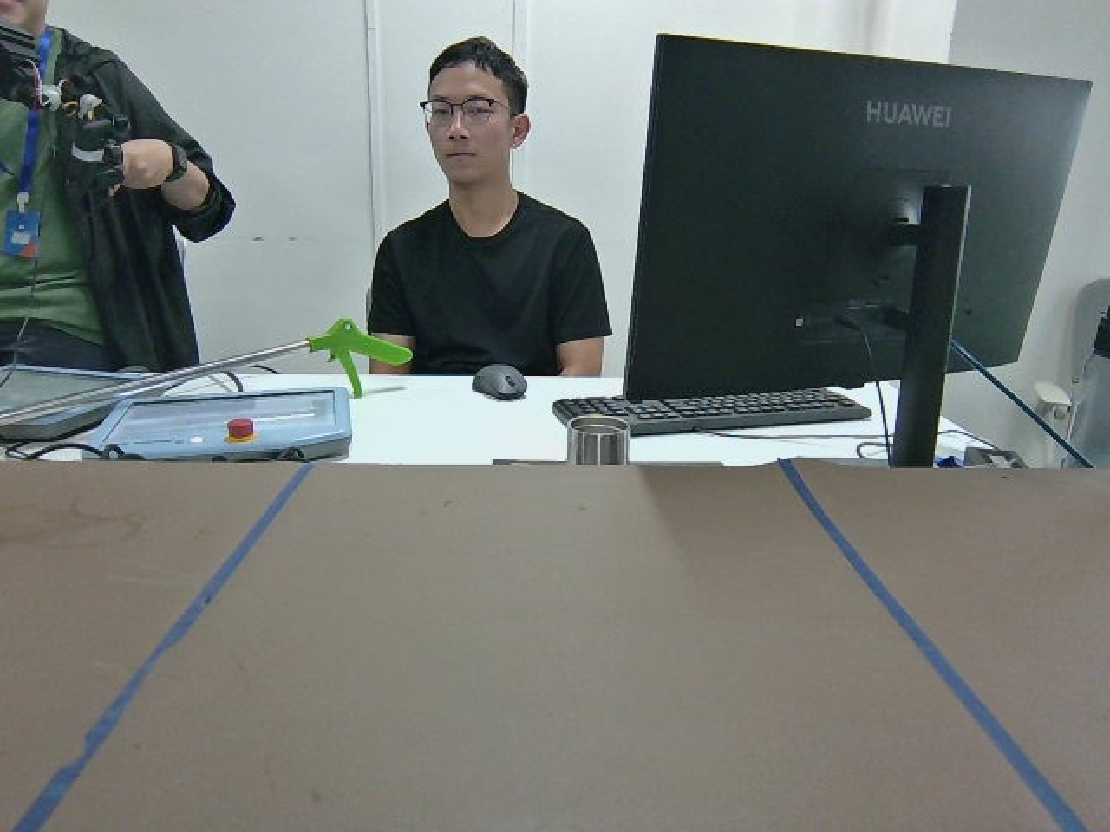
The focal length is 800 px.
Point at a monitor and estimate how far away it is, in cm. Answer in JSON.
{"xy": [795, 163], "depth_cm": 71.9}
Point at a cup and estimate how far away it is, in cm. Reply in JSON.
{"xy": [595, 437], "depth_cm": 70.7}
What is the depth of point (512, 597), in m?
0.468
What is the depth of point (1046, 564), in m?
0.523
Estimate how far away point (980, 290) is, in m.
0.873
